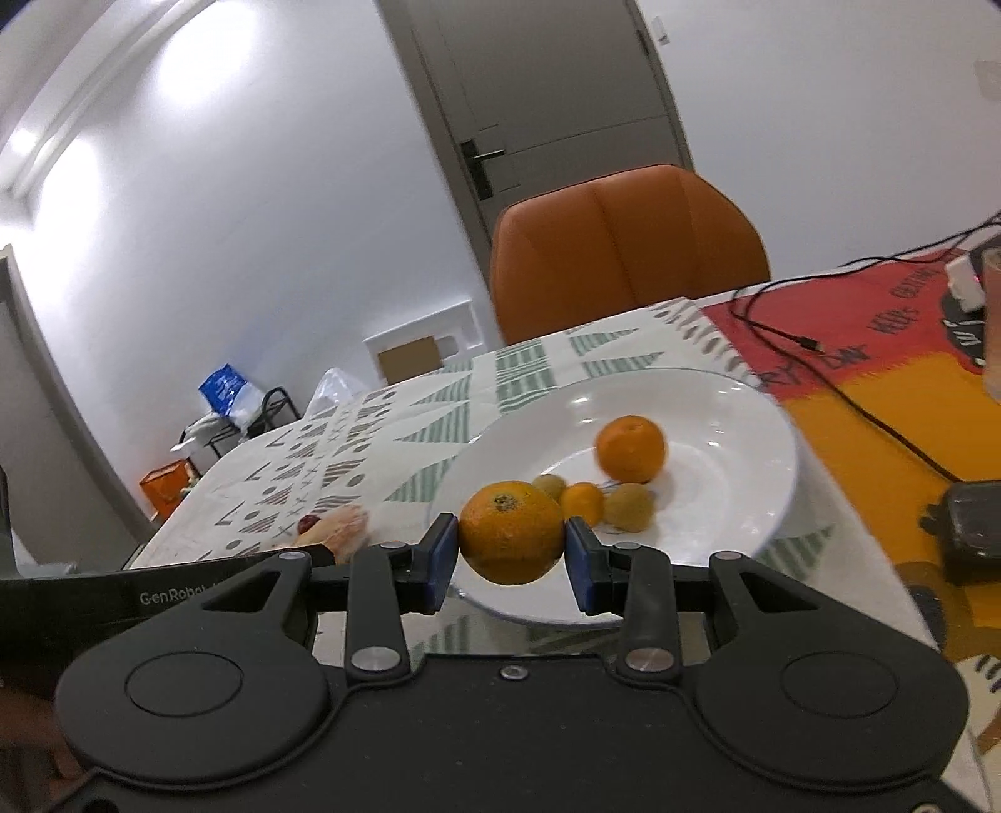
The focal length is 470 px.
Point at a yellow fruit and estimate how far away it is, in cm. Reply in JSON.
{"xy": [630, 503], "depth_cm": 23.4}
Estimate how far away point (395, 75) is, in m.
1.336
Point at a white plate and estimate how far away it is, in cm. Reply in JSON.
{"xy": [724, 484], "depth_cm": 23.7}
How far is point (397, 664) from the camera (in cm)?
5.5
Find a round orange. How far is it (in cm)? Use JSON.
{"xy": [630, 447], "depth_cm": 25.8}
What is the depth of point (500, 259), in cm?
72.5
